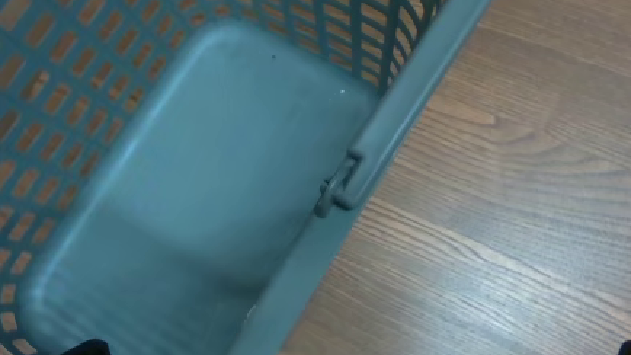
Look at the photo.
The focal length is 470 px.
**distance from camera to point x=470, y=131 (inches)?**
About 18.1 inches from the camera.

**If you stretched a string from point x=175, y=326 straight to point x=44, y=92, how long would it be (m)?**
Somewhere around 0.225 metres.

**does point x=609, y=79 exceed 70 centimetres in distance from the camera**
No.

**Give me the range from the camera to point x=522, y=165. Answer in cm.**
44.2 centimetres.

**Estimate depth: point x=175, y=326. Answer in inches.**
The camera is 17.4 inches from point x=175, y=326.

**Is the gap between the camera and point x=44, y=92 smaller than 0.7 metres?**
Yes.

